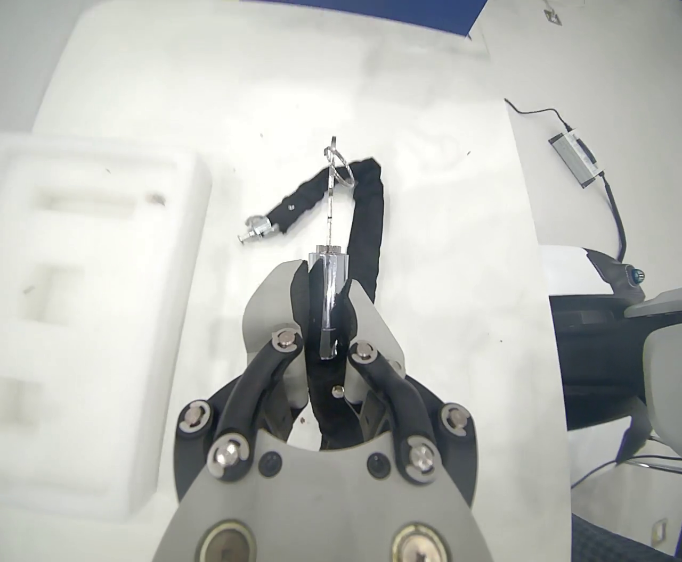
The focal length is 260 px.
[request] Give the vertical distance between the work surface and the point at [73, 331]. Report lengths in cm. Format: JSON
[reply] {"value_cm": 3.2}
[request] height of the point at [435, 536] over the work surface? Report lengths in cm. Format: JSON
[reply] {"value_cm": 19.7}
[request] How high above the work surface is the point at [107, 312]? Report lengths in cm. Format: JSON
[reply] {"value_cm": 3.3}
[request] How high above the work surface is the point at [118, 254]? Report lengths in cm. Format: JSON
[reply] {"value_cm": 3.3}
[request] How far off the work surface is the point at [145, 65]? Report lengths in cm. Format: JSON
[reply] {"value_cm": 0.0}
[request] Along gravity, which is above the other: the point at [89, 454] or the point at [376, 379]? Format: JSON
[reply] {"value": "point at [376, 379]"}
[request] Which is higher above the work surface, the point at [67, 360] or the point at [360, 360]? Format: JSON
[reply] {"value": "point at [360, 360]"}
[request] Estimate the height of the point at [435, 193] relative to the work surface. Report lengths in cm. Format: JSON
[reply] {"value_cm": 0.0}
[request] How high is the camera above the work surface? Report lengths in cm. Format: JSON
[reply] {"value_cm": 25.0}
